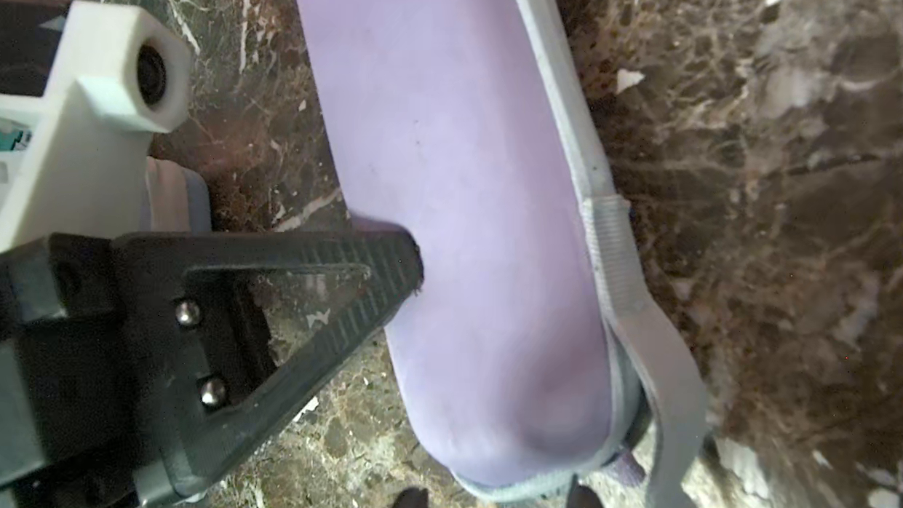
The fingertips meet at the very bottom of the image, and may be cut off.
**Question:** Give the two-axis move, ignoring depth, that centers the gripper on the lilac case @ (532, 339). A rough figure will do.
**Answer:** 9 mm right / 9 mm up

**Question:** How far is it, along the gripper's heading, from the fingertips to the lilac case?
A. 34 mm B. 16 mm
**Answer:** A. 34 mm

